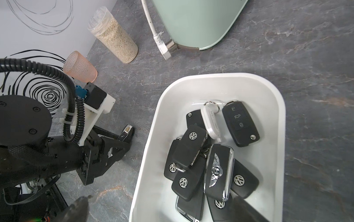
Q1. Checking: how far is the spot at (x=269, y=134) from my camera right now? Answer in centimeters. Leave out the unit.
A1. 22.2

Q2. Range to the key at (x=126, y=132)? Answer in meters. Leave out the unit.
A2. 0.319

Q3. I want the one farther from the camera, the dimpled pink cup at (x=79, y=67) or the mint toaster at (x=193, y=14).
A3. dimpled pink cup

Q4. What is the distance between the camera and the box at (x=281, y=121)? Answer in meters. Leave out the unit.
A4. 0.167

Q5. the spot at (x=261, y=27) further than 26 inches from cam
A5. No.

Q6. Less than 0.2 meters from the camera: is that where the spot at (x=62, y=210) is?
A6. No.

